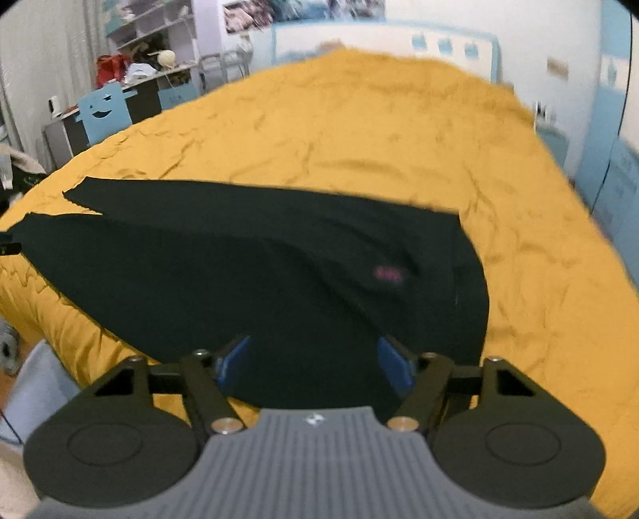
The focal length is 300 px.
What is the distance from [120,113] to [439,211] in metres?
2.115

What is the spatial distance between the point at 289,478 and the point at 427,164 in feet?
1.973

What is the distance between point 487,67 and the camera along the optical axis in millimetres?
1246

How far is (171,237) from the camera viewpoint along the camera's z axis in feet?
1.123

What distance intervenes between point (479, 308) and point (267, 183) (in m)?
0.414

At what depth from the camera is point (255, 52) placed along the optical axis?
1740mm

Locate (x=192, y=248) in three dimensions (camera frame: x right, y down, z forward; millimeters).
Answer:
(-145, -24, 323)

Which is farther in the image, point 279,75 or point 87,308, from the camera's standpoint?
point 279,75

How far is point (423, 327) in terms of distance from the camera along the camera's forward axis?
0.247 metres

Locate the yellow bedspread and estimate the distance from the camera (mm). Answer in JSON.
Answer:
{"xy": [399, 132], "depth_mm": 708}

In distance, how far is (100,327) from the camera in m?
0.258

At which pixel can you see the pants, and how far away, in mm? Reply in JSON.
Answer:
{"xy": [240, 272], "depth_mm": 291}

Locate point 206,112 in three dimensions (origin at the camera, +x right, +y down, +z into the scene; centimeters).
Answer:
(-41.2, -57.0, 93.9)

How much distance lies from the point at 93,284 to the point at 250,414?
0.251 meters

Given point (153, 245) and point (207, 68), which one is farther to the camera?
point (207, 68)

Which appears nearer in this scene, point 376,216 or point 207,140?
point 376,216

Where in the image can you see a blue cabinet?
[615, 132]

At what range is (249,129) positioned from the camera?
78.5 cm

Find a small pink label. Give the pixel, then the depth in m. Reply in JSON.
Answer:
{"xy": [388, 274], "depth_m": 0.297}

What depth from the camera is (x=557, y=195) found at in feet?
1.596

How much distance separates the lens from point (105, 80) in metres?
1.710
